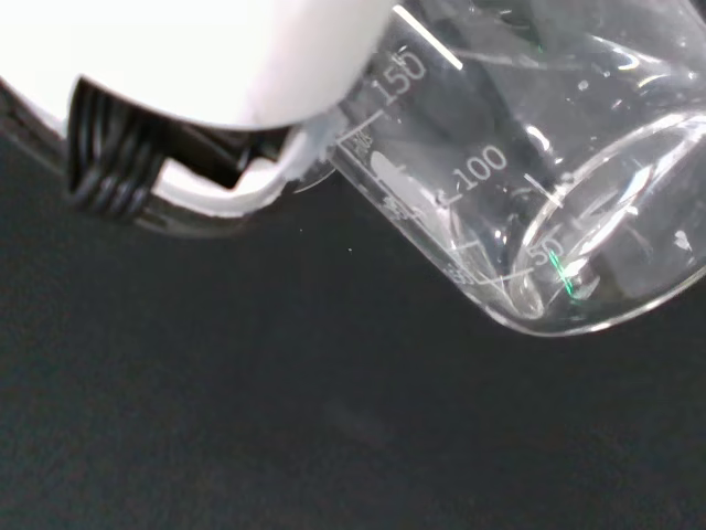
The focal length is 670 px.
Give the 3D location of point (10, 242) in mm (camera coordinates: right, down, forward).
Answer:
(-132, -9, 259)

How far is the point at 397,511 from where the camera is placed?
221 millimetres

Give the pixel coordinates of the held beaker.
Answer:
(520,188)

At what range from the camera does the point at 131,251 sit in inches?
9.96

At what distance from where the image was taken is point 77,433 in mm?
238

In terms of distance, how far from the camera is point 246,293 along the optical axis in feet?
0.802

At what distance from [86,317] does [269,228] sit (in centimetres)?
7.4

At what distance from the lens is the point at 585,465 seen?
0.717 ft

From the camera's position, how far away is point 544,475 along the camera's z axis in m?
0.219

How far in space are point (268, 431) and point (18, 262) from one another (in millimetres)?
116

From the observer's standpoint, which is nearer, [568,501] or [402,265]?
[568,501]

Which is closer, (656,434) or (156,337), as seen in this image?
(656,434)

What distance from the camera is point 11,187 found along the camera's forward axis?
0.265 meters

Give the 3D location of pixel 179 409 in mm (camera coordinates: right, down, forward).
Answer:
(-62, 50, 236)

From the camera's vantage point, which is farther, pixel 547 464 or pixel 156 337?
pixel 156 337

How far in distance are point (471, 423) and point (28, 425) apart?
155 millimetres

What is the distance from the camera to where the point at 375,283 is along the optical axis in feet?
0.788

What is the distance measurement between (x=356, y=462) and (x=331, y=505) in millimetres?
16
